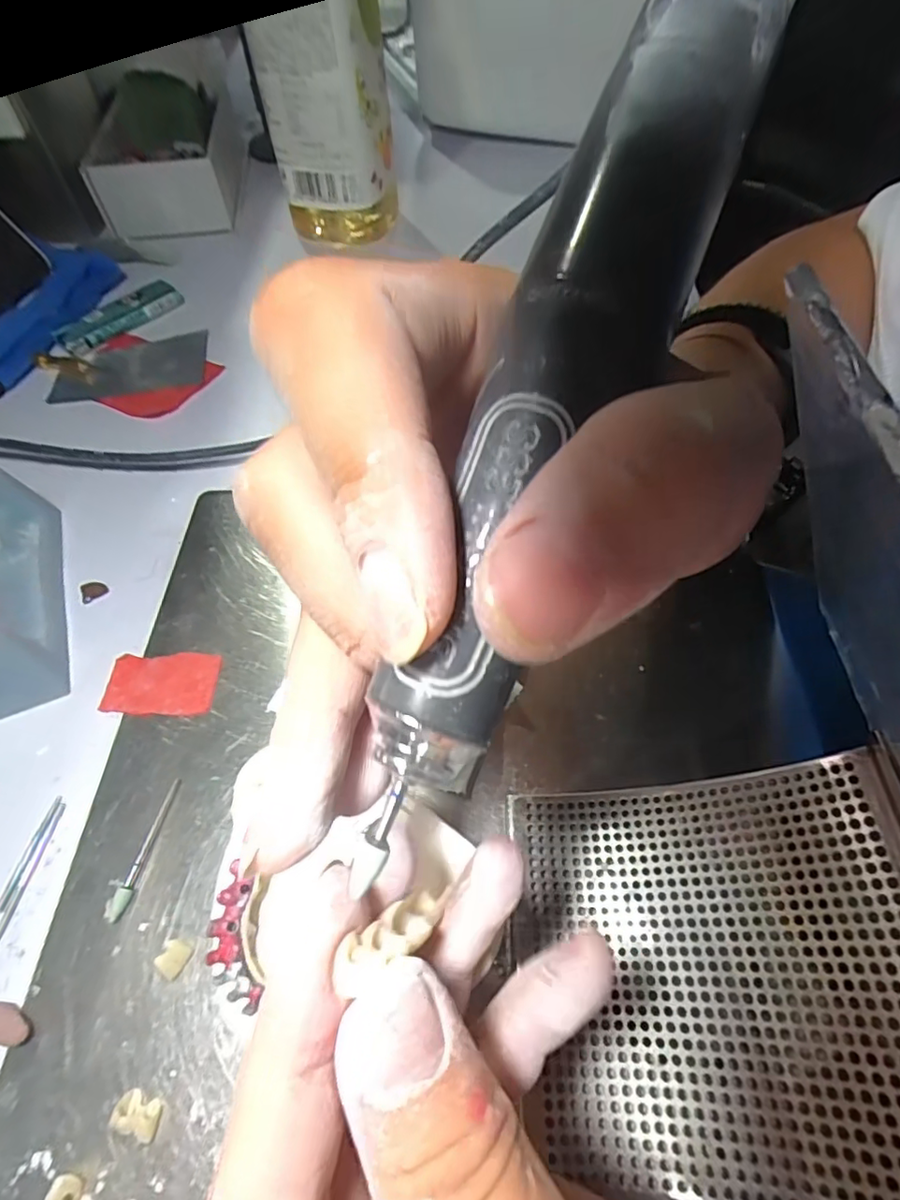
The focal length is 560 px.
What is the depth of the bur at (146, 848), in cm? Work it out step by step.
Edges: (180, 784), (105, 921)
Actual size ≈ 5.4 cm
Size in the image = sqrt((180 - 105)^2 + (921 - 784)^2) = 156 px
Distance = focal length * actual size / size in the image = 560 * 5.4 / 156 = 19.4 cm
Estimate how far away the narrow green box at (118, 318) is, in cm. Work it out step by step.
Edges: (53, 351), (175, 288)
Actual size ≈ 9.0 cm
Size in the image = sqrt((175 - 53)^2 + (351 - 288)^2) = 137 px
Distance = focal length * actual size / size in the image = 560 * 9.0 / 137 = 36.8 cm
